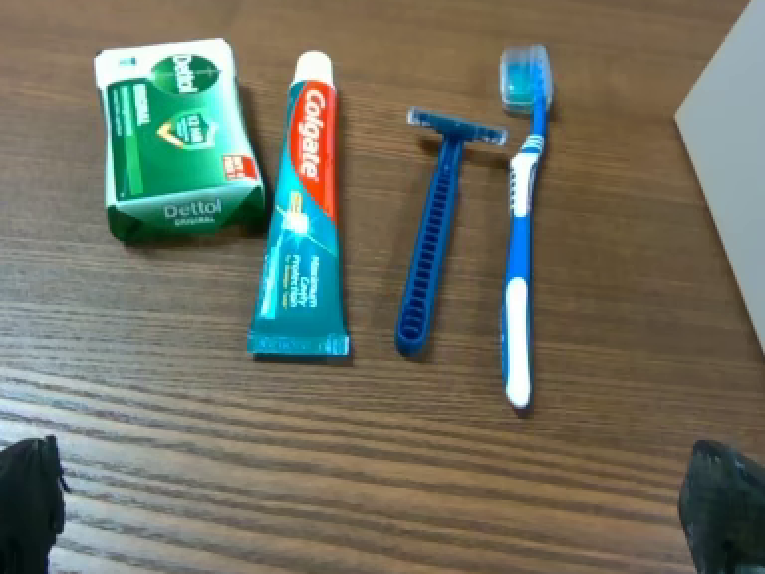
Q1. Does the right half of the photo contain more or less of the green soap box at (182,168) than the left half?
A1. less

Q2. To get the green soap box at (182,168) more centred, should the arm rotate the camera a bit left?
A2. yes

